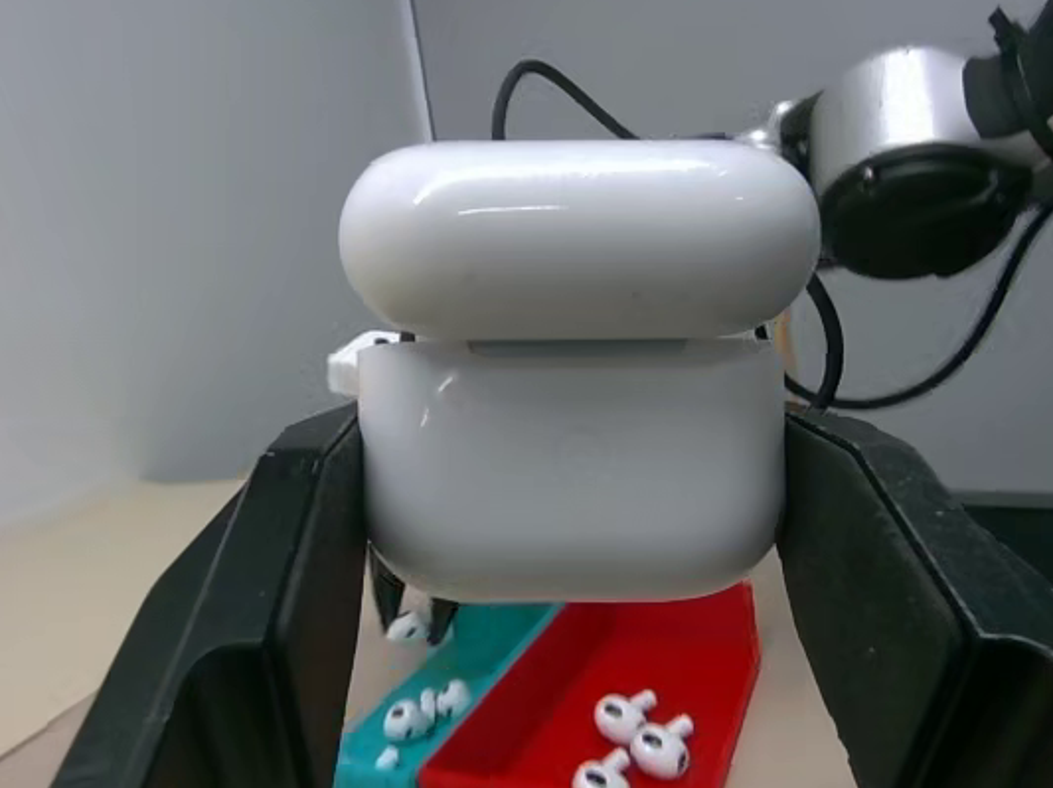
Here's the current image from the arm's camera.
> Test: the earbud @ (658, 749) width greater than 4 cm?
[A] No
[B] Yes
A
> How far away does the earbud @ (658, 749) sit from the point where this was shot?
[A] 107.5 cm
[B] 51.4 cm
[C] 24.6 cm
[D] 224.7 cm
C
